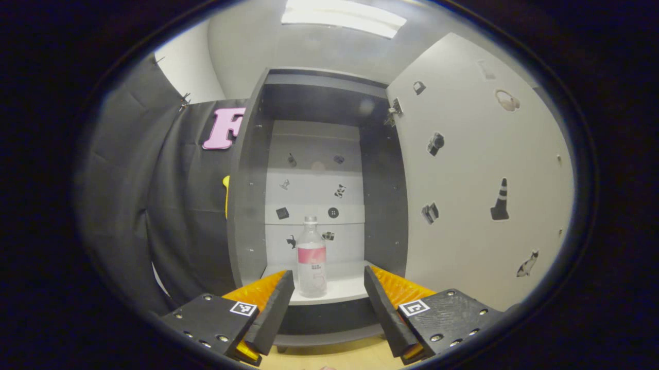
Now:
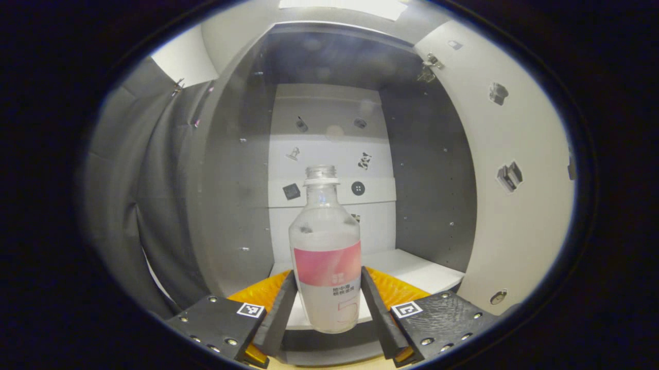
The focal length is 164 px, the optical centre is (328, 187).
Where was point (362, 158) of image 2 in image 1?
[338, 189]
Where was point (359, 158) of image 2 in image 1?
[336, 188]
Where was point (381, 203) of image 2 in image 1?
[352, 224]
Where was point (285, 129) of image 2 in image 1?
[279, 163]
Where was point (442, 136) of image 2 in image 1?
[395, 176]
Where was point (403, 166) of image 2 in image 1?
[370, 195]
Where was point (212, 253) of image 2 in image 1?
[237, 251]
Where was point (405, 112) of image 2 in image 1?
[374, 152]
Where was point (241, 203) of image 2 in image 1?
[249, 223]
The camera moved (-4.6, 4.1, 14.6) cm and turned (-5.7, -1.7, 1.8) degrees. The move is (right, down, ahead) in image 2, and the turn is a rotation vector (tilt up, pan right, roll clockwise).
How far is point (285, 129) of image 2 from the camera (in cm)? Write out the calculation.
Match in image 1: (279, 163)
Lens distortion: too large to triangulate
Depth by eye: about 45.4 cm
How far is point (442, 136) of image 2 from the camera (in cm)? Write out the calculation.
Match in image 1: (395, 176)
Lens distortion: too large to triangulate
Depth by eye: about 27.6 cm
